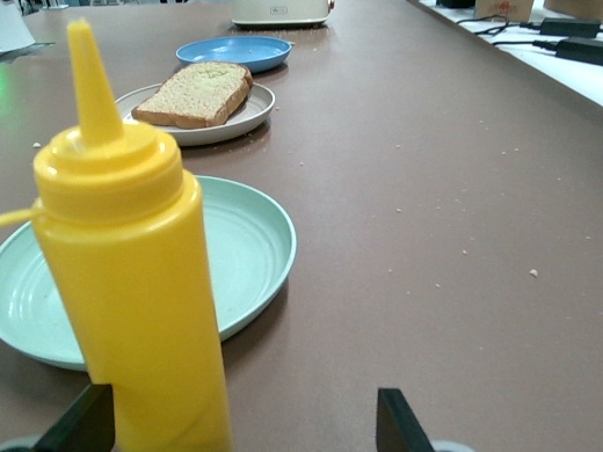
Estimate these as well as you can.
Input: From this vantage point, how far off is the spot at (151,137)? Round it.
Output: 12 centimetres
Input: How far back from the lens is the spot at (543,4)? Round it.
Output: 126 centimetres
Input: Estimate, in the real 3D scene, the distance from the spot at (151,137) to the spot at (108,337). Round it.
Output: 6 centimetres
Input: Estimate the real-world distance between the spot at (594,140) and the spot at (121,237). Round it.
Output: 55 centimetres
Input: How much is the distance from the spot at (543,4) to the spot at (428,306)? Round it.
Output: 131 centimetres
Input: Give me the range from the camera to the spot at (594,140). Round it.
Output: 50 centimetres
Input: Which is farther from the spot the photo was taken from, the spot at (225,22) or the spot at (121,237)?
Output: the spot at (225,22)
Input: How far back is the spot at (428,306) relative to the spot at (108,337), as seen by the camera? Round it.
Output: 16 centimetres
